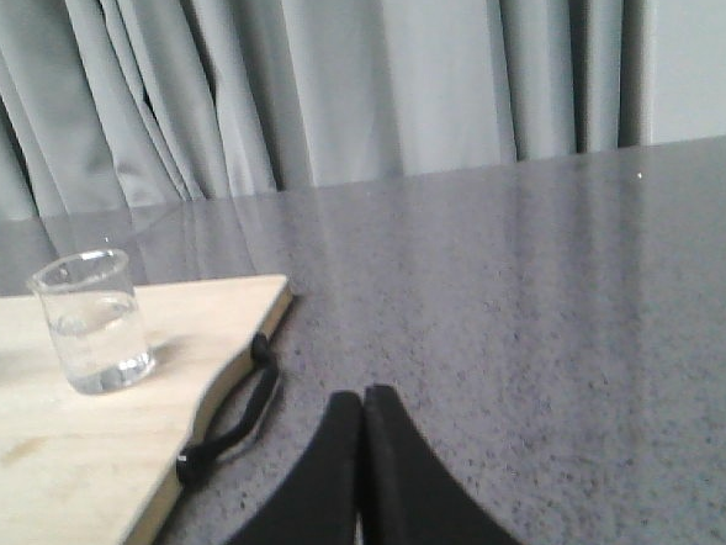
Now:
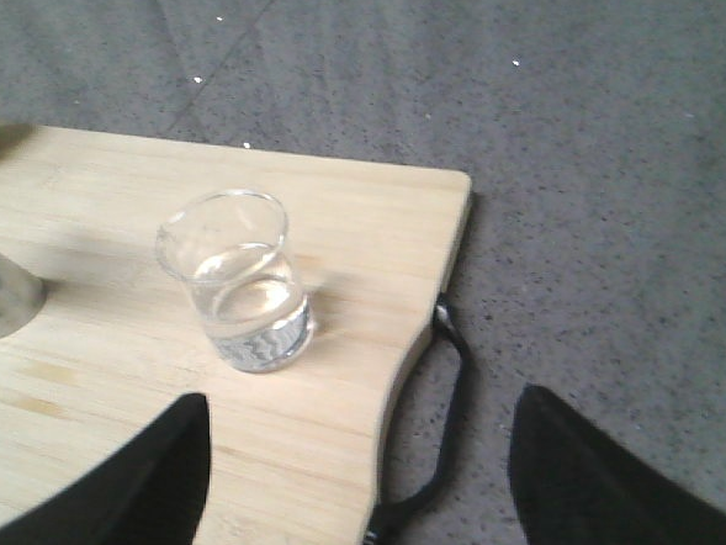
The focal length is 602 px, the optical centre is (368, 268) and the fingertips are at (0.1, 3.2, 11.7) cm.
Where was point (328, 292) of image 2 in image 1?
[170, 345]
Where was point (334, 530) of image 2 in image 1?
[153, 456]
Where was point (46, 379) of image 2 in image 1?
out of view
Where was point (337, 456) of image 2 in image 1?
[161, 420]
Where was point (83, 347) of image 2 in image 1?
out of view
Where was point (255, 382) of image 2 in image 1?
[100, 398]
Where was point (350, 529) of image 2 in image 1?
[167, 453]
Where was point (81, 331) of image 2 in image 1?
out of view
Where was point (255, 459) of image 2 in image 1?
[94, 434]
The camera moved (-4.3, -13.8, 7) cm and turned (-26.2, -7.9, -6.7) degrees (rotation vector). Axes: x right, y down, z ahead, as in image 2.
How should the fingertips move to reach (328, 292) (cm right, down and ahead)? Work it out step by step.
Match in image 1: (170, 345)
Lens distortion: small
With the camera's turn undone = (170, 345) rotated by (26.2, 7.9, 6.7) degrees = (260, 44)
Shift in y = 44 - 292 = -248 px
Pixels from centre = 44 - 268 = -224 px
Depth = (focal length × move down - pixels from centre × move ahead) / shift = (602 × (-13.8) - (-224) × 7) / (-248) = (-8307.6 - (-1568)) / (-248) = -6739.6 / (-248) = 27.2 cm
Right of the camera = (x - centre x) × depth / focal length = (328 - 368) × 27.2 / 602 = -1.8 cm
Down from the camera = (y - centre y) × depth / focal length = (292 - 268) × 27.2 / 602 = 1.1 cm
From the fingertips = (right, down, depth) - fingertips = (-1.8, 1.1, 27.2) - (0.1, 3.2, 11.7) = (-1.9, -2.1, 15.5) cm
Between the fingers? no
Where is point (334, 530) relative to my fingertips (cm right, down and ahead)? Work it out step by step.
Match in image 1: (153, 456)
Lens distortion: small
With the camera's turn undone = (153, 456) rotated by (26.2, 7.9, 6.7) degrees = (245, 153)
Shift in y = 153 - 530 = -377 px
Pixels from centre = 153 - 268 = -115 px
Depth = (focal length × move down - pixels from centre × move ahead) / shift = (602 × (-13.8) - (-115) × 7) / (-377) = (-8307.6 - (-805)) / (-377) = -7502.6 / (-377) = 19.9 cm
Right of the camera = (x - centre x) × depth / focal length = (334 - 368) × 19.9 / 602 = -1.1 cm
Down from the camera = (y - centre y) × depth / focal length = (530 - 268) × 19.9 / 602 = 8.7 cm
From the fingertips = (right, down, depth) - fingertips = (-1.1, 8.7, 19.9) - (0.1, 3.2, 11.7) = (-1.2, 5.5, 8.2) cm
Between the fingers? no
